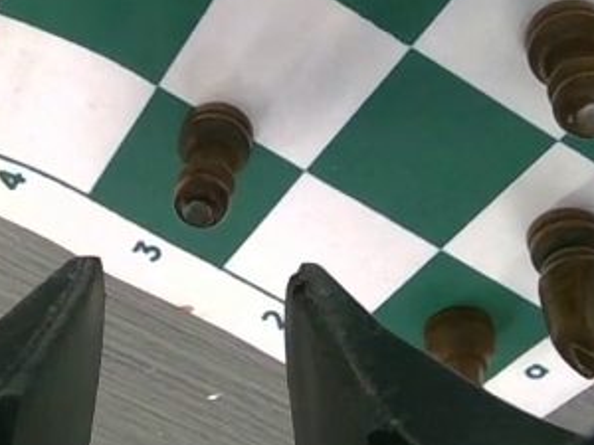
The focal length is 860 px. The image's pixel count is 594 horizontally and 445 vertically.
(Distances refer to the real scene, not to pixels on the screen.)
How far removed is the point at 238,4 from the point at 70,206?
0.068 metres

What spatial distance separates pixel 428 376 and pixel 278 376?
146 millimetres

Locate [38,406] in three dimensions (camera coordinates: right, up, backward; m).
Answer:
(-0.027, -0.019, -0.089)

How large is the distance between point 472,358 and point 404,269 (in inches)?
1.04

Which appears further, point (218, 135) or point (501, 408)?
point (218, 135)

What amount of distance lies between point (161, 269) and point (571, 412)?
0.113 m

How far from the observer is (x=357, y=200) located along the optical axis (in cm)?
19.2

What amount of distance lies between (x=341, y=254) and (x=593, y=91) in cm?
7.6

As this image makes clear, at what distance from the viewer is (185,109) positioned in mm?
179

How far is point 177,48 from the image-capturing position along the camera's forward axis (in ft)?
0.557

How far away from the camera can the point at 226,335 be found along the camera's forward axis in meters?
0.227

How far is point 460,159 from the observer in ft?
0.599

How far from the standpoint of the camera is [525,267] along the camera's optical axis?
201 millimetres

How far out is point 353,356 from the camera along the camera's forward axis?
0.318ft

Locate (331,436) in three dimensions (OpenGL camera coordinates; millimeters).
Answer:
(3, -23, -94)

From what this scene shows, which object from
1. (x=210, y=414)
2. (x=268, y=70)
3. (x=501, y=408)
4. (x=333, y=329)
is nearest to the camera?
(x=501, y=408)

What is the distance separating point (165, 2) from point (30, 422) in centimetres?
10.1

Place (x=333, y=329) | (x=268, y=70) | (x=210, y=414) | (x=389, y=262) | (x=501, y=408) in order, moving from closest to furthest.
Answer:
1. (x=501, y=408)
2. (x=333, y=329)
3. (x=268, y=70)
4. (x=389, y=262)
5. (x=210, y=414)

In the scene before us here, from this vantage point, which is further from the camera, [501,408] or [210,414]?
[210,414]

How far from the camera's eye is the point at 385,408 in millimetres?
82

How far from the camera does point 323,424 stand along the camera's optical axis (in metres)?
0.101

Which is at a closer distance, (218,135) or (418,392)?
(418,392)

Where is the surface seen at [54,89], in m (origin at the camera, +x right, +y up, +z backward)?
(-0.052, 0.028, -0.178)
